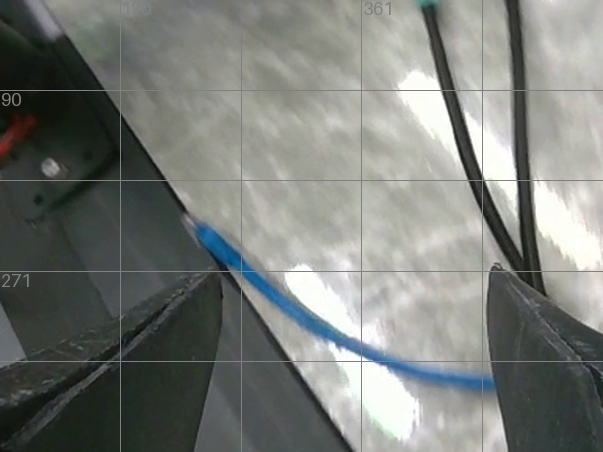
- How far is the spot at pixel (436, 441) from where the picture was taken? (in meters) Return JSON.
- {"result_m": 0.27}
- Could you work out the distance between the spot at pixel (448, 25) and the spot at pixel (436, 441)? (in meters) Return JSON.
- {"result_m": 0.21}
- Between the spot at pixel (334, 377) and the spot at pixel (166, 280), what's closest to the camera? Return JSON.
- {"result": "spot at pixel (334, 377)"}
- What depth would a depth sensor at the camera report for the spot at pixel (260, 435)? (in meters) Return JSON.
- {"result_m": 0.30}
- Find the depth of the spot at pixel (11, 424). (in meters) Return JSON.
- {"result_m": 0.07}
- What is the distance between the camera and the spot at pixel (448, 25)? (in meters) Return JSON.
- {"result_m": 0.32}
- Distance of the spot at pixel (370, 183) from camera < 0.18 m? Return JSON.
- {"result": false}
